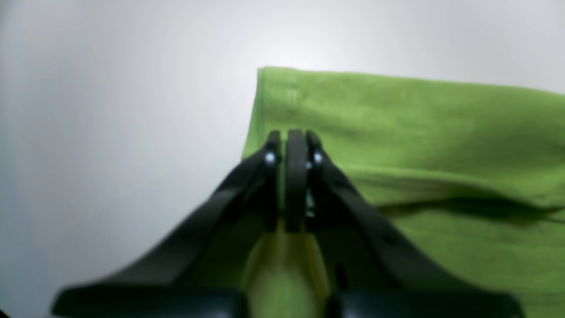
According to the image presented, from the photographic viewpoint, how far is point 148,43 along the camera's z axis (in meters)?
0.18

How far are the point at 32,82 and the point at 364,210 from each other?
0.25 m

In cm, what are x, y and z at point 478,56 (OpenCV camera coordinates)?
(13.9, -7.6, 17.2)

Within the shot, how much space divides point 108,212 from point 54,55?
0.13 meters

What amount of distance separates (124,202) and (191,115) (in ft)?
0.24

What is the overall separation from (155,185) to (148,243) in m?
0.04

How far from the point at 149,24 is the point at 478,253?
27.8 cm

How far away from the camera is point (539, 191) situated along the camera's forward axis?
5.71 inches

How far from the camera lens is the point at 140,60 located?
0.18 meters

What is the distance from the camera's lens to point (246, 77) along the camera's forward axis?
17.6 cm

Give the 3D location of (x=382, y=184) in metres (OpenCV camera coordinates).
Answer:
(0.058, 0.014, 0.145)

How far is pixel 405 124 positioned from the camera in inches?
6.17

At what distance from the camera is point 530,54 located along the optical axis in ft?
0.56

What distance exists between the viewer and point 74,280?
0.15 meters

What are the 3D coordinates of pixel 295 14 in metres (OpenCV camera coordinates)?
(0.006, -0.113, 0.184)

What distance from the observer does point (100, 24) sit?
186mm

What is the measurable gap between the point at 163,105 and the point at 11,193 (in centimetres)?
12.1

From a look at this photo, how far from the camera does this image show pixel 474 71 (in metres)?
0.17
